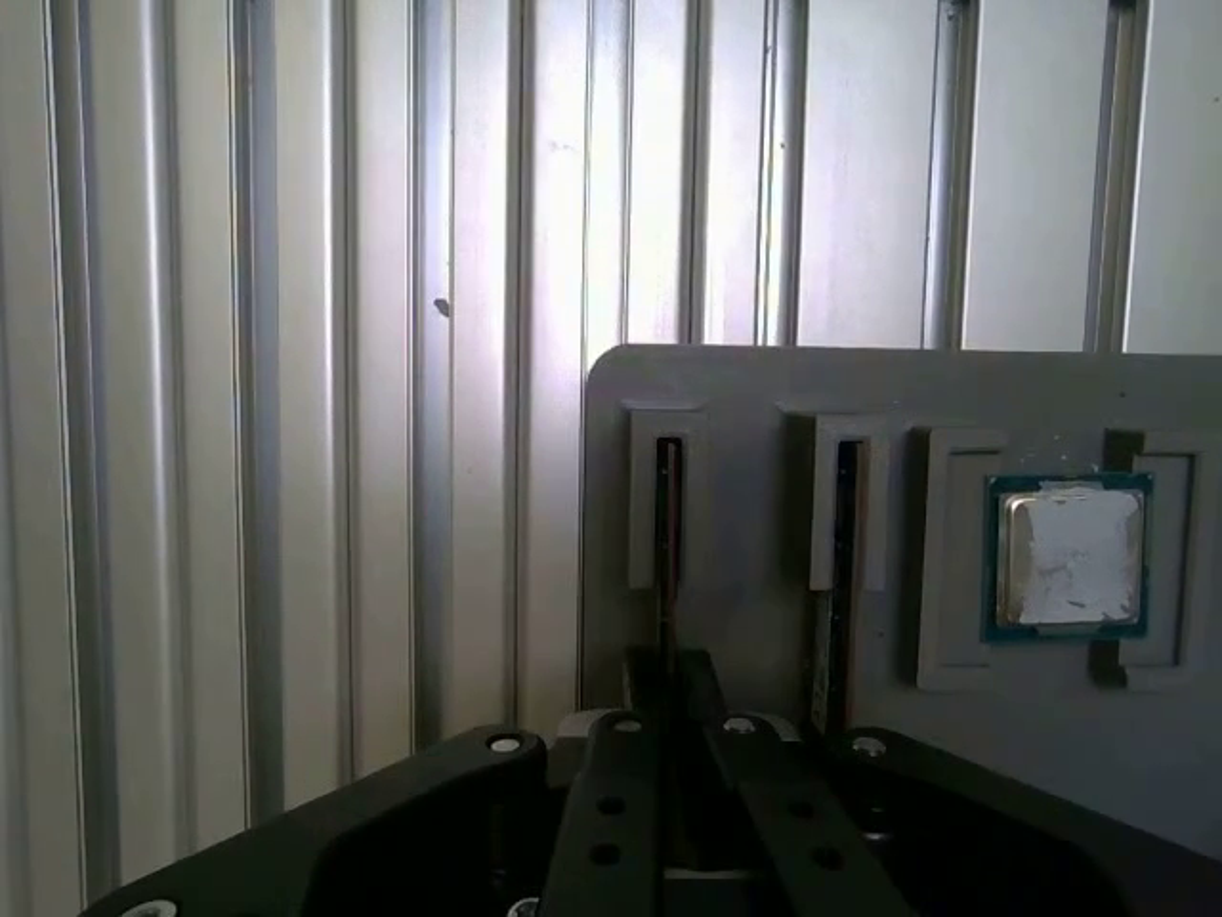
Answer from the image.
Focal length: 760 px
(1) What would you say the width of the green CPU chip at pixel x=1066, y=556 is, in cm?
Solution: 3.5cm
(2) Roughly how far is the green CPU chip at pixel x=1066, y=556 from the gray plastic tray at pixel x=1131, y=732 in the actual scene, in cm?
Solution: 5.3cm
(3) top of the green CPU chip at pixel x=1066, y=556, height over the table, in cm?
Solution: 2.0cm
